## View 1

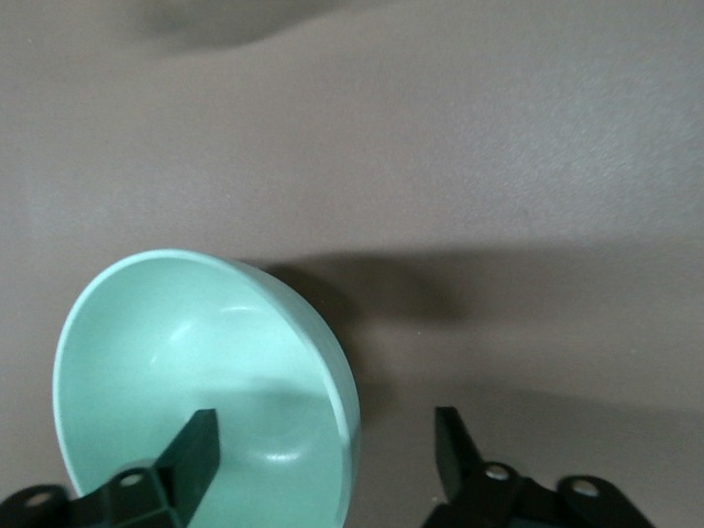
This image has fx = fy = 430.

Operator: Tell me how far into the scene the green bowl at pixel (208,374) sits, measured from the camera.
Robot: 20.7 cm
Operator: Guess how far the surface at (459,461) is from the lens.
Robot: 11.6 cm
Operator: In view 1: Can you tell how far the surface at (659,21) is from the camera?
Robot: 13.5 cm
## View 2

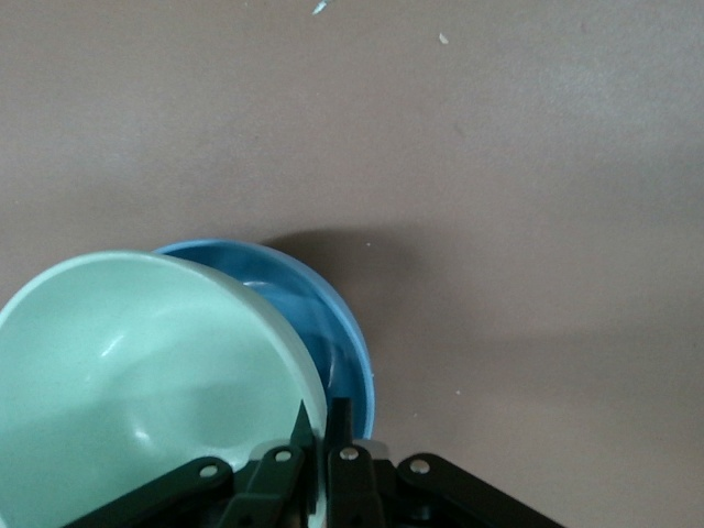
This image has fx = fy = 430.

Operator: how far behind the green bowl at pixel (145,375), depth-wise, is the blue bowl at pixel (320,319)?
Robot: 2.7 cm
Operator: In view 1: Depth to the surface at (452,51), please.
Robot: 15.8 cm
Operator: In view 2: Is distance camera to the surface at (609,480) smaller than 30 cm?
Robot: yes
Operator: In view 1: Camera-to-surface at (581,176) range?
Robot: 14.8 cm
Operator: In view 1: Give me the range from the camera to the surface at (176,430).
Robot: 20.7 cm
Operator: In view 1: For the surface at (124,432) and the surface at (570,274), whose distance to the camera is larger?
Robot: the surface at (124,432)
